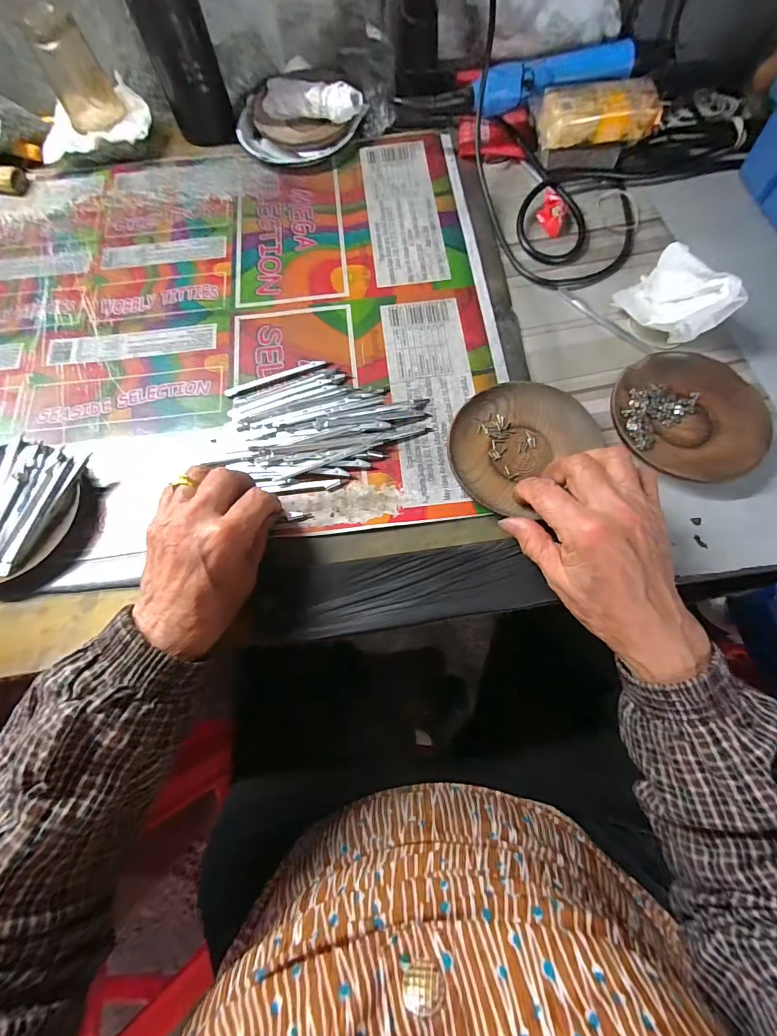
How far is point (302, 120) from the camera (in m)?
0.439
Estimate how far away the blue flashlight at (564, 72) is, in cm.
42.1
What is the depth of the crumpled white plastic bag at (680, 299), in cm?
35.8
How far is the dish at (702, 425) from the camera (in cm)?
33.3
